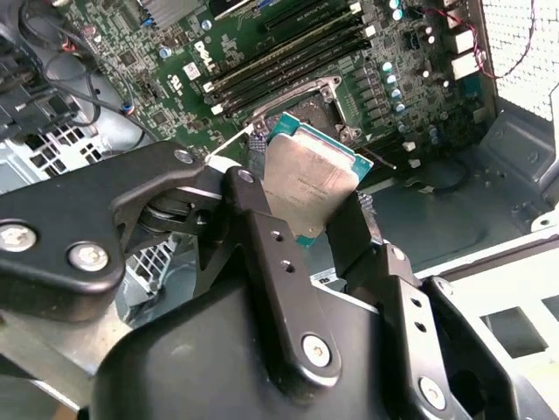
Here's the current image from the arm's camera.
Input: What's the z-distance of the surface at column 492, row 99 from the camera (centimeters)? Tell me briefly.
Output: The surface at column 492, row 99 sits 29.8 cm from the camera.
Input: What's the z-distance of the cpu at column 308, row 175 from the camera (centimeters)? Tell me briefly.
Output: The cpu at column 308, row 175 sits 13.7 cm from the camera.
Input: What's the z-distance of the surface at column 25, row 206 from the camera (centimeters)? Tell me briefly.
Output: The surface at column 25, row 206 sits 6.4 cm from the camera.
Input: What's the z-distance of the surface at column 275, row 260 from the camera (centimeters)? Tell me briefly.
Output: The surface at column 275, row 260 sits 7.9 cm from the camera.
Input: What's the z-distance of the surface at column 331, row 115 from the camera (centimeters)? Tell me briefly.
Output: The surface at column 331, row 115 sits 33.4 cm from the camera.
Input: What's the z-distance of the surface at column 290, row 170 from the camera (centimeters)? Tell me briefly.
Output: The surface at column 290, row 170 sits 13.7 cm from the camera.
